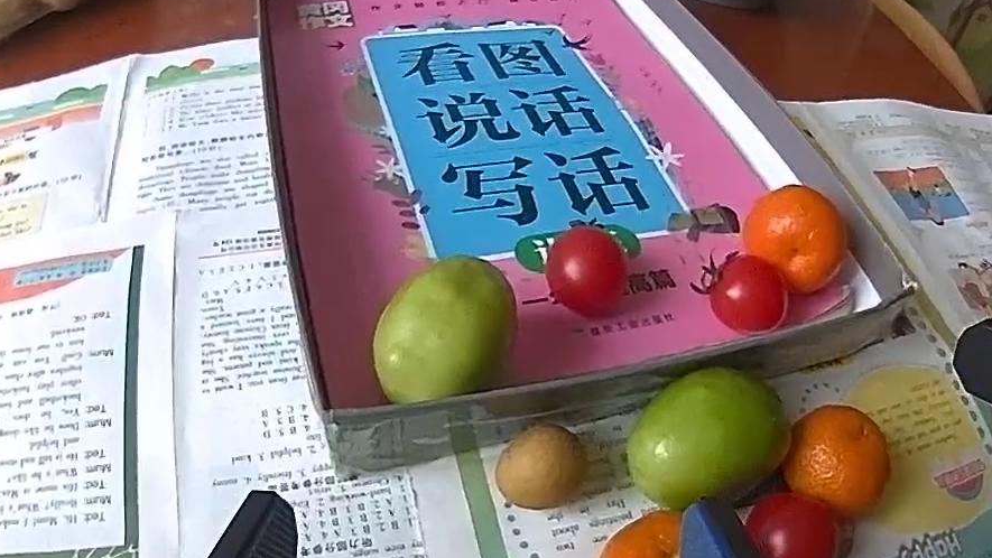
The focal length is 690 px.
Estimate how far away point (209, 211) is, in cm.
26.7
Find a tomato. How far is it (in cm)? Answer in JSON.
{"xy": [586, 268], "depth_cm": 22.9}
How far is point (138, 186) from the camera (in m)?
0.271
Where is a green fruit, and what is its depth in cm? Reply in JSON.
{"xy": [711, 435], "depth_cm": 18.7}
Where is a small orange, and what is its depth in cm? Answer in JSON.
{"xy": [835, 459], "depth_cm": 20.0}
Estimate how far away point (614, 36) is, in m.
0.371
